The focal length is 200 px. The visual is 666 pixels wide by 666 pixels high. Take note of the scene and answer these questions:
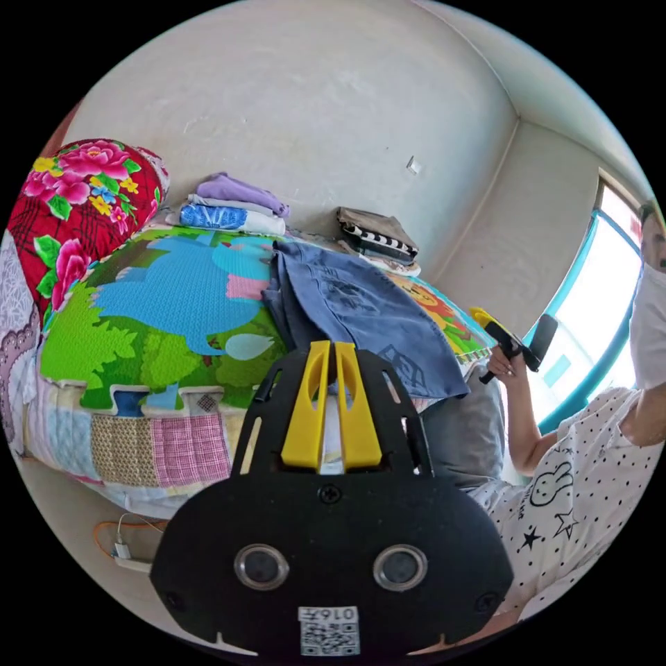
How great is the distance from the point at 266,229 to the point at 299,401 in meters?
0.760

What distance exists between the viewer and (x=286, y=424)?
0.071 m

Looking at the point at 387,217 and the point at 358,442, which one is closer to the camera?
the point at 358,442

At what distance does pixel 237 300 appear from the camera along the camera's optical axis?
0.304 metres

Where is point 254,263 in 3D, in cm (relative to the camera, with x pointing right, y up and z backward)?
(-20.7, 19.1, -44.7)

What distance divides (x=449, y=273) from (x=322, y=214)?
1531mm

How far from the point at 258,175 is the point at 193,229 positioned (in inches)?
20.87

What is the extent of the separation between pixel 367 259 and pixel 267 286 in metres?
0.714

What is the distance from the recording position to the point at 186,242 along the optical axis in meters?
0.400

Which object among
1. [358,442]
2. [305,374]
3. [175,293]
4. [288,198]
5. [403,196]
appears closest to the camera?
[358,442]

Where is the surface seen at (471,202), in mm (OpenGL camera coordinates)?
(1315, 1335, -1355)

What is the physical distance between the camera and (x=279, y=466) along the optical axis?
59mm

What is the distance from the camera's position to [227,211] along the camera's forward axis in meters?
0.531

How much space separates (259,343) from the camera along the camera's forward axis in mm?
255

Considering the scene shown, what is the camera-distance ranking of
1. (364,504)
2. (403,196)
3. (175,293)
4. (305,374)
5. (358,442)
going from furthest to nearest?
1. (403,196)
2. (175,293)
3. (305,374)
4. (358,442)
5. (364,504)

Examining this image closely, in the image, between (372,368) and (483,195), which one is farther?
(483,195)

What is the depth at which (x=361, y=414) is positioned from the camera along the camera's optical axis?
0.247ft

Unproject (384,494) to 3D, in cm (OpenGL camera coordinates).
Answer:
(1.4, -4.4, -4.4)

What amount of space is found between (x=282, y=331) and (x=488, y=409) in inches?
24.37

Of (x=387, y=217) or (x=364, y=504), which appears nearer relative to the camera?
(x=364, y=504)

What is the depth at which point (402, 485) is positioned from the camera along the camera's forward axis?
4.6 centimetres

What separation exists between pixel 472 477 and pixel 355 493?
1.889 ft

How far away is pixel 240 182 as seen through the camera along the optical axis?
0.612 m
